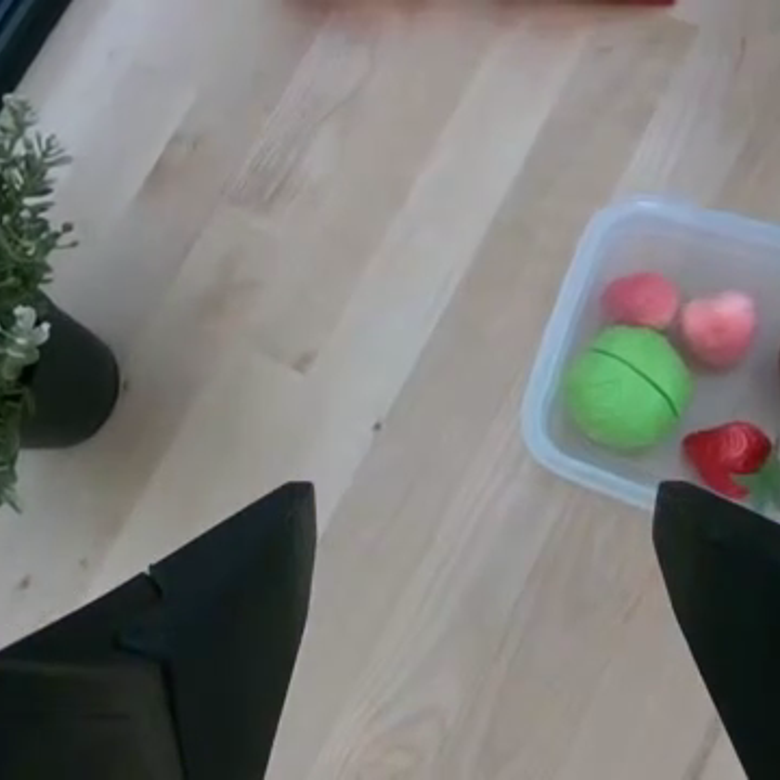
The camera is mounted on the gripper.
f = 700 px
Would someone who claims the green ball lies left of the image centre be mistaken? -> yes
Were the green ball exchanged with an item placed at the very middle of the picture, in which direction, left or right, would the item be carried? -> right
